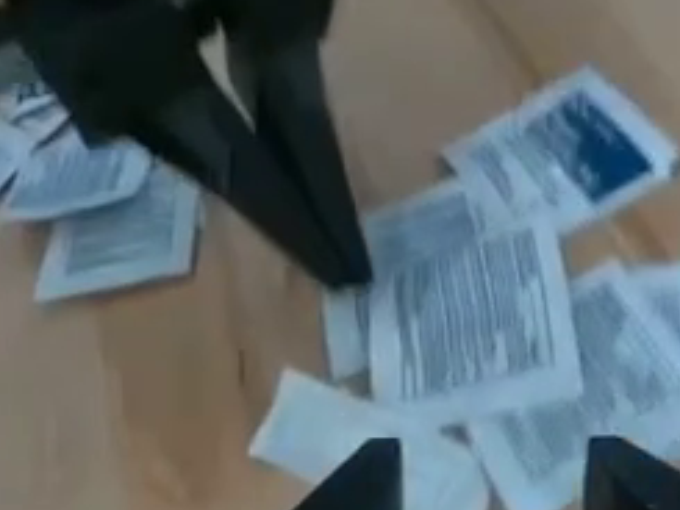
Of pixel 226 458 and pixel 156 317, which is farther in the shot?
pixel 156 317

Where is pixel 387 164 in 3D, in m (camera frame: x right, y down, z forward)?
(0.014, -0.025, 0.263)

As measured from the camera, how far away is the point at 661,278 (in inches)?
8.03

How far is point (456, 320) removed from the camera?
0.713 ft

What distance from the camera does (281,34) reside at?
207mm

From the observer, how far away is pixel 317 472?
8.11 inches

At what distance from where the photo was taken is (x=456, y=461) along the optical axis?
194 mm

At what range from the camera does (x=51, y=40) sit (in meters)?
0.19

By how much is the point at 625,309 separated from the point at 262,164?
0.09 metres

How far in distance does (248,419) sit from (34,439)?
0.06 meters

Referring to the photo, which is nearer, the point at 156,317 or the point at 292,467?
the point at 292,467

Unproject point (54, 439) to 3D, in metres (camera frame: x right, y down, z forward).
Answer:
(-0.074, 0.049, 0.242)

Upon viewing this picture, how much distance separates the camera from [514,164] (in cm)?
24.4

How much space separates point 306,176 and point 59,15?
60 mm

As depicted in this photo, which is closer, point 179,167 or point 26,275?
point 179,167

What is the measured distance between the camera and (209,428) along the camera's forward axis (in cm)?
22.6

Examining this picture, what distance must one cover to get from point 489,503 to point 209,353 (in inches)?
3.55

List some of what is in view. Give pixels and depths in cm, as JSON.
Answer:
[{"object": "printed packet", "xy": [470, 303], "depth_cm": 22.0}]
